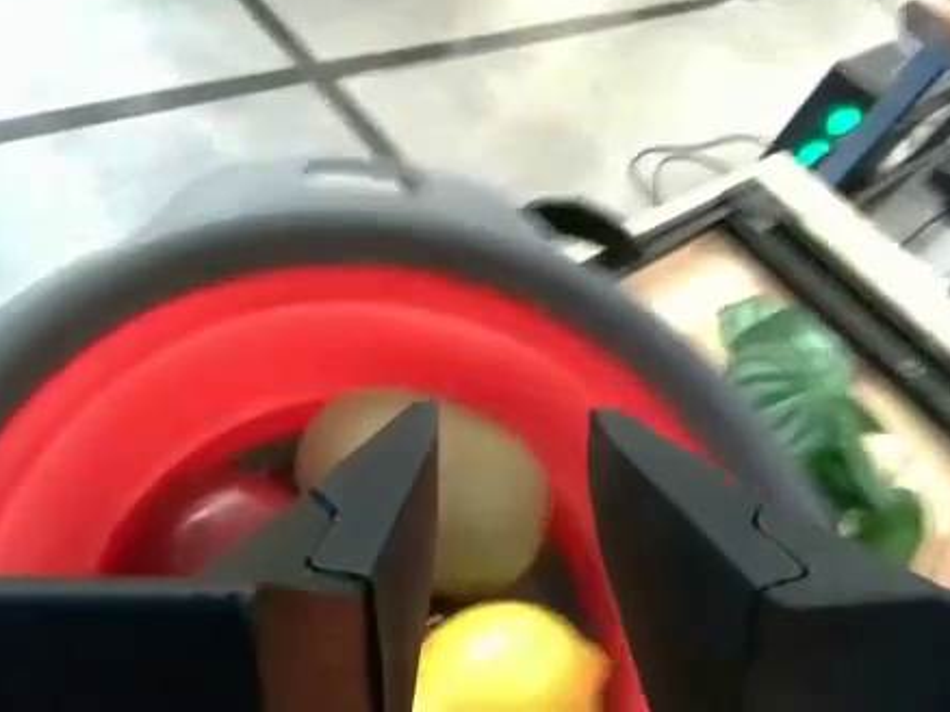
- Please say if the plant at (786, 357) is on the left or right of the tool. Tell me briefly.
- Pretty sure it's right.
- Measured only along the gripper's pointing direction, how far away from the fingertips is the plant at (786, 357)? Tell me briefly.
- Still 7.7 inches.
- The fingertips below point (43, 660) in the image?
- No.
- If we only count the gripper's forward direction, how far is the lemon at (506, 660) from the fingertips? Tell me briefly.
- It's 1.1 inches.
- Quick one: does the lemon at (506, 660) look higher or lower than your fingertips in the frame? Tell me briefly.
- In the frame, the lemon at (506, 660) appears lower than the fingertips.
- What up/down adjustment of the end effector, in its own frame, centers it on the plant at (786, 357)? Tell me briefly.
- You'd move 2.5 inches down.
